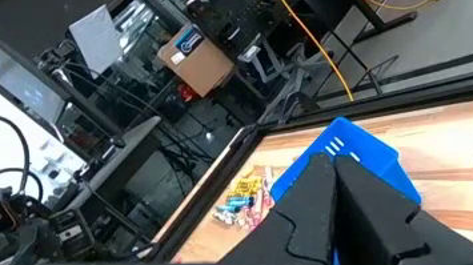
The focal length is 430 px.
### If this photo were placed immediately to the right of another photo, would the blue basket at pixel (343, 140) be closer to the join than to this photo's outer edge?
No.

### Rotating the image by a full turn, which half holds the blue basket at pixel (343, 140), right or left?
Right.

